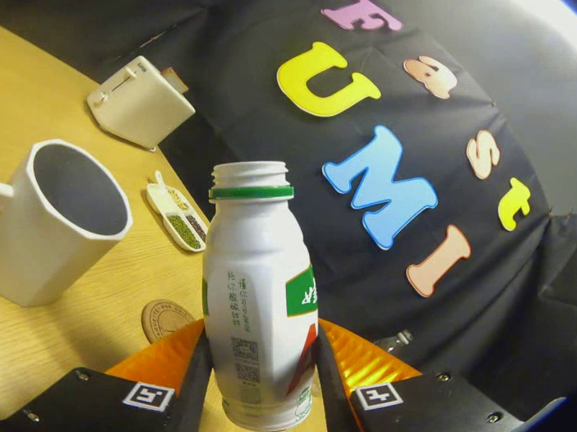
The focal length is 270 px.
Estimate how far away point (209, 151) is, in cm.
77.1
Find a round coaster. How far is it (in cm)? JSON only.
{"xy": [163, 316], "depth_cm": 23.8}
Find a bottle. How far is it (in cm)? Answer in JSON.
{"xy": [258, 282], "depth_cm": 9.9}
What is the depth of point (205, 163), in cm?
77.4
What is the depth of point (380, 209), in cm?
75.7
